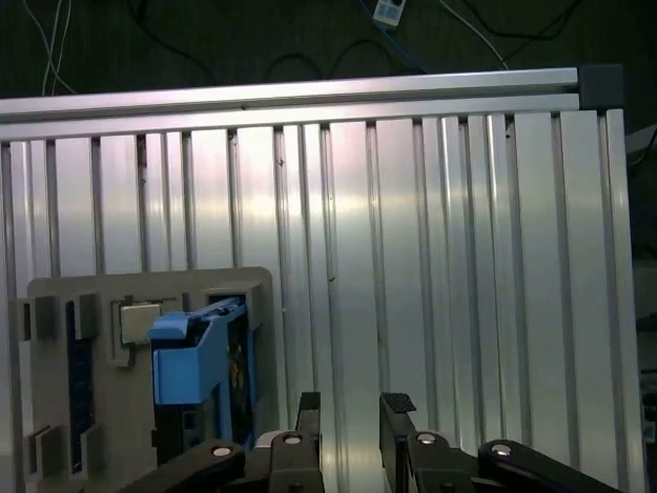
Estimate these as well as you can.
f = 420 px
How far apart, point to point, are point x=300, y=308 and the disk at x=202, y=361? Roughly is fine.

I get 16 cm.

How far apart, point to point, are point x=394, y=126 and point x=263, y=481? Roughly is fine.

I get 31 cm.

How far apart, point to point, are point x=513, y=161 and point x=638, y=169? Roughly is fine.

I get 113 cm.

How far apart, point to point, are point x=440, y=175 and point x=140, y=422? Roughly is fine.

I get 33 cm.

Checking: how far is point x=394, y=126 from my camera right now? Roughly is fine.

Point x=394, y=126 sits about 36 cm away.

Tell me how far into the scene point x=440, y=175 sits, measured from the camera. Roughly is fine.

36 cm.

